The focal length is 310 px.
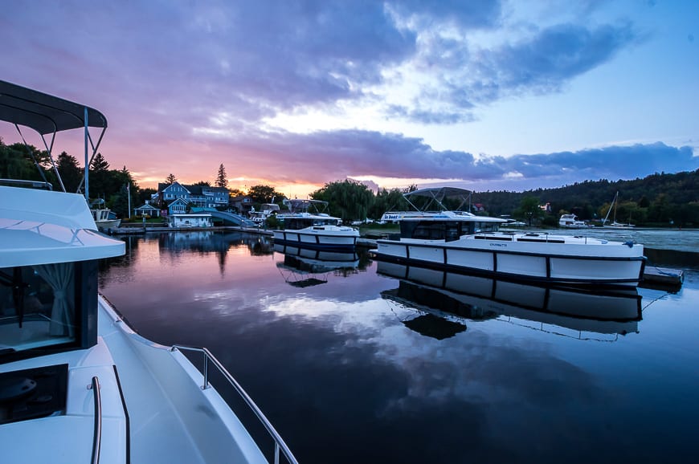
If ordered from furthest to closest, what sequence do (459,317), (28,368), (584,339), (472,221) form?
(472,221)
(459,317)
(584,339)
(28,368)

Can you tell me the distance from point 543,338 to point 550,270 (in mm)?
7315

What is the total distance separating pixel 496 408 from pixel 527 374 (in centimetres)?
173

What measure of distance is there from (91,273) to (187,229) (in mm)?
56268

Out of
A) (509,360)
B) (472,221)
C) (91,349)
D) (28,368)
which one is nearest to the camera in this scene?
(28,368)

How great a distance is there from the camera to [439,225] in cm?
1953

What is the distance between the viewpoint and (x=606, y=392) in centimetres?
593

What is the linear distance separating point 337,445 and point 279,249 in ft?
92.3

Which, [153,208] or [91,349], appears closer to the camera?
[91,349]

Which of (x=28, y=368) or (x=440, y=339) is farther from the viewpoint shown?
(x=440, y=339)

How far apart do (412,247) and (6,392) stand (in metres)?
19.3

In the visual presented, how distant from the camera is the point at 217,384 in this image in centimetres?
616

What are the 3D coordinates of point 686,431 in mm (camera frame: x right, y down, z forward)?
(5315, 3148, 4879)

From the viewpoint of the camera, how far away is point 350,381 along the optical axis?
6.24 meters

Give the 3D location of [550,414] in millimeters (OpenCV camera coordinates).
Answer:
(3400, 3088, 5227)

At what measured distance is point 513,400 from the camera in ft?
18.4

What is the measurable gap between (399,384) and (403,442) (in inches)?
63.0

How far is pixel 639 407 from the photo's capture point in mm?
5453

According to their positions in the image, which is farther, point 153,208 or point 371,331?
point 153,208

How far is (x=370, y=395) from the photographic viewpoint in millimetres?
5758

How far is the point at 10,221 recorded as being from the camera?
3.57 m

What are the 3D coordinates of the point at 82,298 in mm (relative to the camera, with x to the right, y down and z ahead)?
(-3346, 830, 3875)

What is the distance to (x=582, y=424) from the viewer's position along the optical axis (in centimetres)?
501
